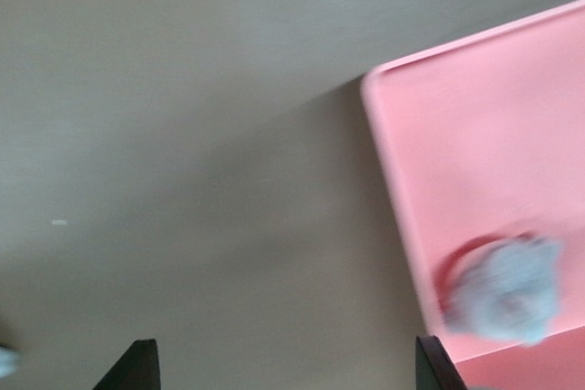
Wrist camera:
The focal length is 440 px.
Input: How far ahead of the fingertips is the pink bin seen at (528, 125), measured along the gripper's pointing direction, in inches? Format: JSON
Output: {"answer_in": 8.3}
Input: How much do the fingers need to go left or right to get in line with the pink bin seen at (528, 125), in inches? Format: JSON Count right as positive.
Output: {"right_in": 7.5}
